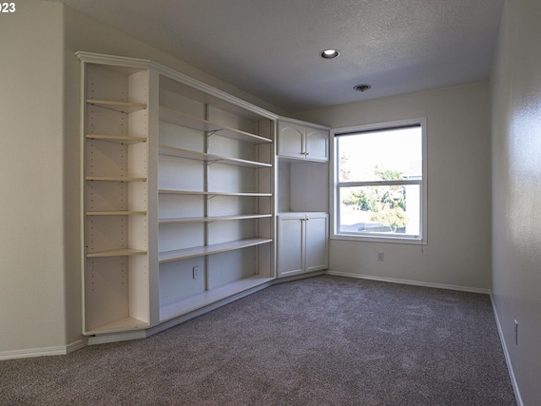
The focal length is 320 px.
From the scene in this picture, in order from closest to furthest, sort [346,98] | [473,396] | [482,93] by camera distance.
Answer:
[473,396]
[482,93]
[346,98]

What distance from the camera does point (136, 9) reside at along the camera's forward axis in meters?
2.48

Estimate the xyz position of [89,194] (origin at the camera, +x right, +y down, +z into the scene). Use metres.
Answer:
(-1.44, -0.07, 2.57)

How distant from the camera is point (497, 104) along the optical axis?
2.80 metres

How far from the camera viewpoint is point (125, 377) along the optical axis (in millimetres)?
2038

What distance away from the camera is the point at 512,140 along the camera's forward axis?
199cm

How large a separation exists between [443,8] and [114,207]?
305cm

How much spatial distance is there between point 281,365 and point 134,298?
55.3 inches

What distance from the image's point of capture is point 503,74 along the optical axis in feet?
7.81

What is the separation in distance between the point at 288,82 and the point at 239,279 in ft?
8.40

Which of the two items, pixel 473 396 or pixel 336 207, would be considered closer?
pixel 473 396

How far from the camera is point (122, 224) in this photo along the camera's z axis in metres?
2.75

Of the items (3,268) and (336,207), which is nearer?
(3,268)

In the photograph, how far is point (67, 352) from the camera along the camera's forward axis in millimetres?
2390

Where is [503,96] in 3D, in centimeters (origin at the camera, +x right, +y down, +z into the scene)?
(178, -81, 239)

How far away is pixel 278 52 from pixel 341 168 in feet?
7.31

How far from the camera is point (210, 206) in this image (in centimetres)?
371

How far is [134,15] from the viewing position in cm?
257

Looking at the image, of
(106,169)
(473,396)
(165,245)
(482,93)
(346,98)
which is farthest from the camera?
(346,98)

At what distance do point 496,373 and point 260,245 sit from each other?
2.89 meters

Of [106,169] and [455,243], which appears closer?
[106,169]

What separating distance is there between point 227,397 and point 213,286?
1945 millimetres

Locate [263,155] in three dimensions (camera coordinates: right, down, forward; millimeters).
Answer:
(-89, -650, 4350)
